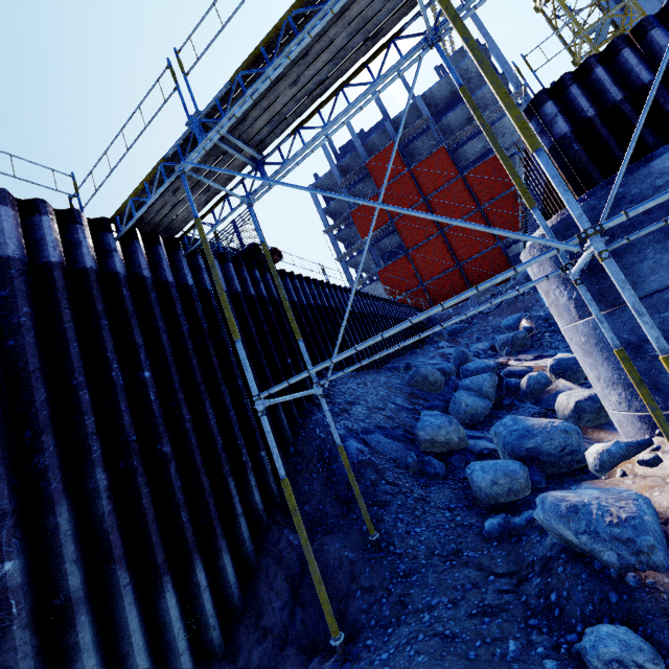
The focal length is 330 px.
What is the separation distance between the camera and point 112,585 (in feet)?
13.9

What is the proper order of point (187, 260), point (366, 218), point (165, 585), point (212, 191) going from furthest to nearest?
point (366, 218) → point (187, 260) → point (212, 191) → point (165, 585)

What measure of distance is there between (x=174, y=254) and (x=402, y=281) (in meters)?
30.7

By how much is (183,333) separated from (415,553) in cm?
566

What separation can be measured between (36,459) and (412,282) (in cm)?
3427

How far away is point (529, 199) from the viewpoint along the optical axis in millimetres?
4238

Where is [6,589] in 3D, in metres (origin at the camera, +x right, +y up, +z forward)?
(-3.43, -2.67, 3.51)

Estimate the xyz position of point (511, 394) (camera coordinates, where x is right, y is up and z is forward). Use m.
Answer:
(5.59, -1.90, 10.56)

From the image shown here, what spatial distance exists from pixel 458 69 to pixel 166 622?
47592mm

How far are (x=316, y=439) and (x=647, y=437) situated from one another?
592 cm

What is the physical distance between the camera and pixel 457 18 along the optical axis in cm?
325

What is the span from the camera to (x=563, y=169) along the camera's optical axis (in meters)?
7.76

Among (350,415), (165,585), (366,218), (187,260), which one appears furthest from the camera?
(366,218)

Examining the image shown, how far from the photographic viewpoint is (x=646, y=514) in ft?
10.1

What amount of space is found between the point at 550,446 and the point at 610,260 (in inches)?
160

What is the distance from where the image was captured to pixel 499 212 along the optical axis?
31484 millimetres

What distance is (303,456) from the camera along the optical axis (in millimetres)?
7652

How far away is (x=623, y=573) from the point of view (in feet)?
9.48

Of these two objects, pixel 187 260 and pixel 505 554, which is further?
pixel 187 260

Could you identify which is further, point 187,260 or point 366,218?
point 366,218

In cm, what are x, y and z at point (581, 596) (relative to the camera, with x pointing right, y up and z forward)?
(221, -235, 300)

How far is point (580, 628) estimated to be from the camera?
9.32ft

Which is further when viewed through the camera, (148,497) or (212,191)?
(212,191)
